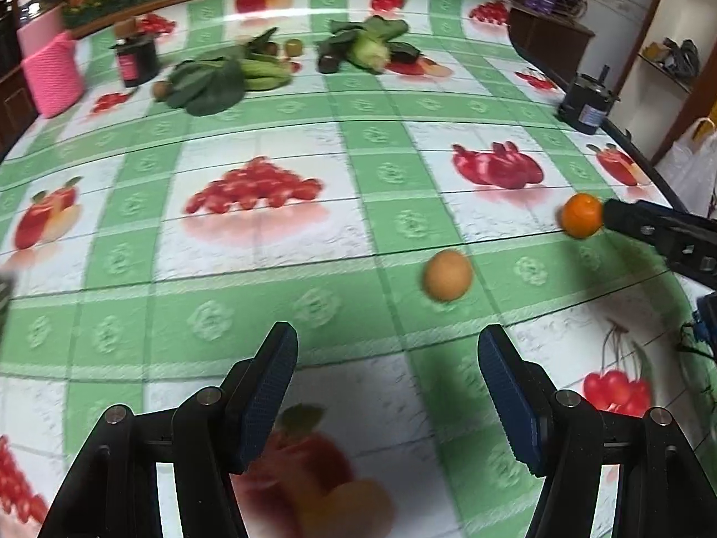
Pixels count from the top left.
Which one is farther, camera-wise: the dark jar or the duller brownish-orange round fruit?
The dark jar is more distant.
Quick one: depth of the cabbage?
The camera is 337 mm from the cabbage.
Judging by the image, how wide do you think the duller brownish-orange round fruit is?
The duller brownish-orange round fruit: about 30 mm.
